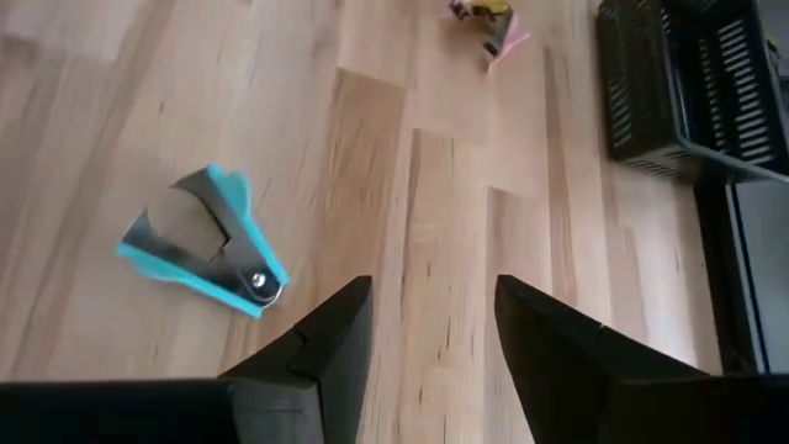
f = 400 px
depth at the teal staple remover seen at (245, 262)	154 mm
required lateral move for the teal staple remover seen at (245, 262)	Left
